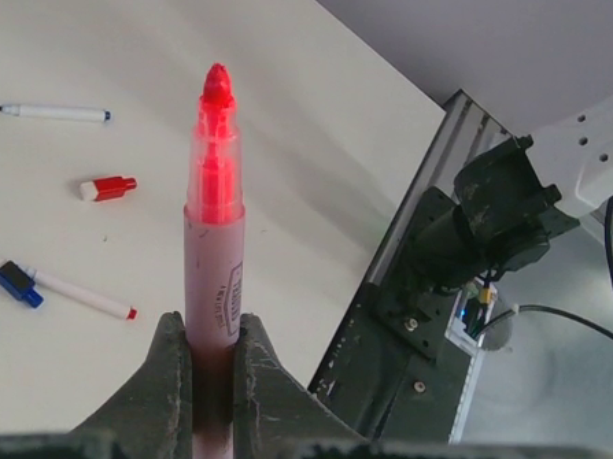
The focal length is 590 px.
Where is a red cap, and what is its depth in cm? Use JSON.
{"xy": [109, 188], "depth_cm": 43.6}
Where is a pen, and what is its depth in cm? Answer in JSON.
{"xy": [214, 221], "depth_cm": 10.0}
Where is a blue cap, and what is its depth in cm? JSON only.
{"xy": [21, 287], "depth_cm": 37.1}
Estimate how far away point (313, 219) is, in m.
0.532
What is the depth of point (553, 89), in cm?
71.1
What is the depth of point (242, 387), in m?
0.097
